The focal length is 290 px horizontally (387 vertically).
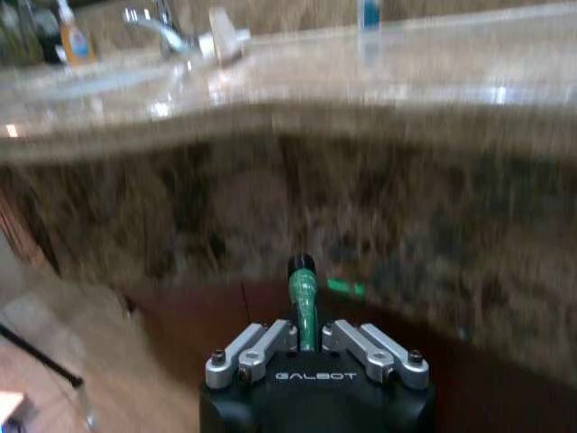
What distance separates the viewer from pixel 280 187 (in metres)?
0.360

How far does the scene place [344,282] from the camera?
1.226 ft

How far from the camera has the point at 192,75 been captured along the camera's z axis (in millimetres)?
459

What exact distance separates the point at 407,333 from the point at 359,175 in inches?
7.96

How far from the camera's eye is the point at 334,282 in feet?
1.245

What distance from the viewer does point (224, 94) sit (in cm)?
32.2

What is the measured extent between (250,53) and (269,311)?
0.374m

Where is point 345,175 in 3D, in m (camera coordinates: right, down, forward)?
(0.061, -0.039, 0.325)

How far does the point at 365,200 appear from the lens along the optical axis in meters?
0.317

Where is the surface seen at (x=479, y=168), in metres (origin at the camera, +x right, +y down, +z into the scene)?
(0.165, -0.036, 0.255)

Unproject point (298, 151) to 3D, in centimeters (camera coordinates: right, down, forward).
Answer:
(1.0, -6.1, 33.4)

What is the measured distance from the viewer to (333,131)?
27.3 cm

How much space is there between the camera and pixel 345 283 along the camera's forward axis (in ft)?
1.226

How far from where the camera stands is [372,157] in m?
0.302
